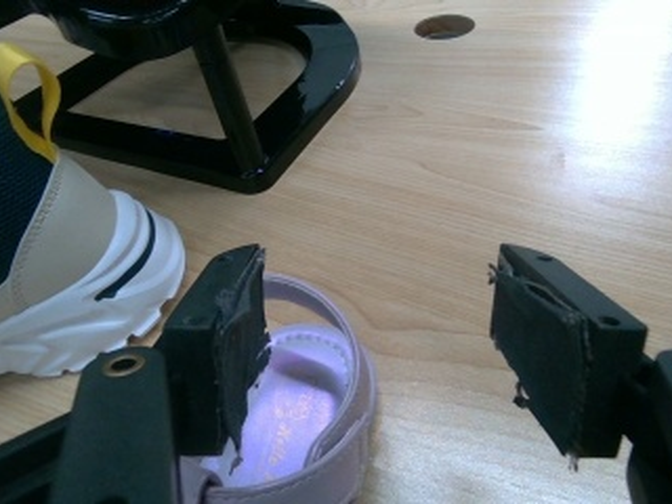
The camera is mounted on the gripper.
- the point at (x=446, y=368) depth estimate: 17 centimeters
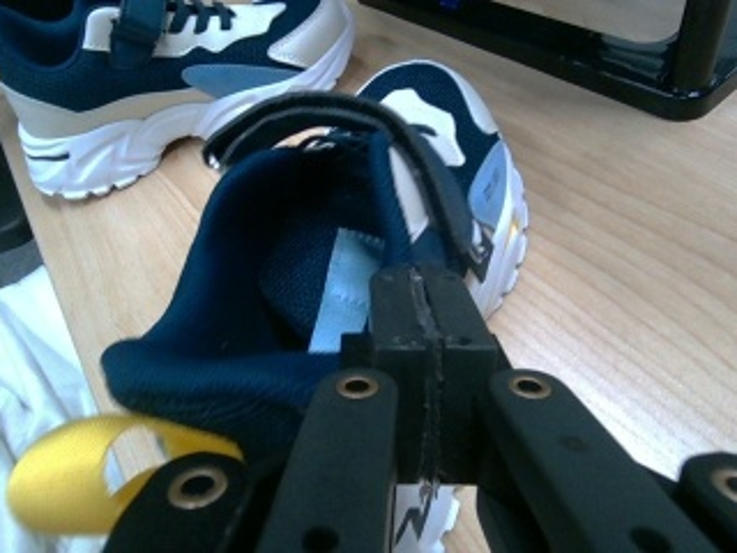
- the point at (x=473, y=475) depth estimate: 8 centimeters
